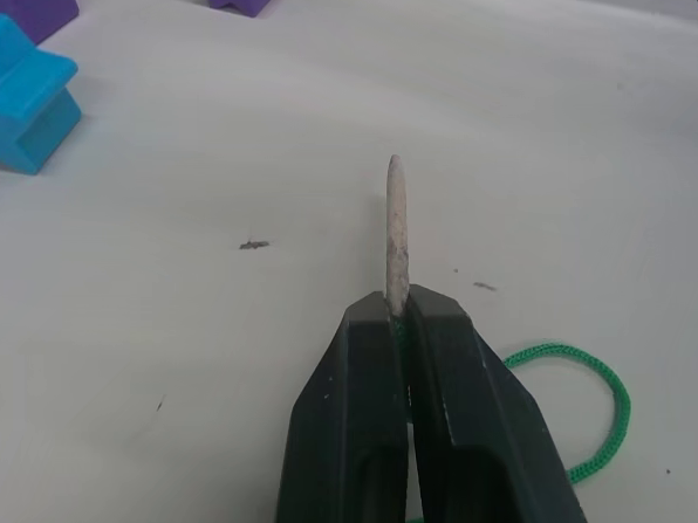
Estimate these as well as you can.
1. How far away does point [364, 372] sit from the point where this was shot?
66 mm.
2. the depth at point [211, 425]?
96 mm.
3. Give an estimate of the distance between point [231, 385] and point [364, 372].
46 mm.
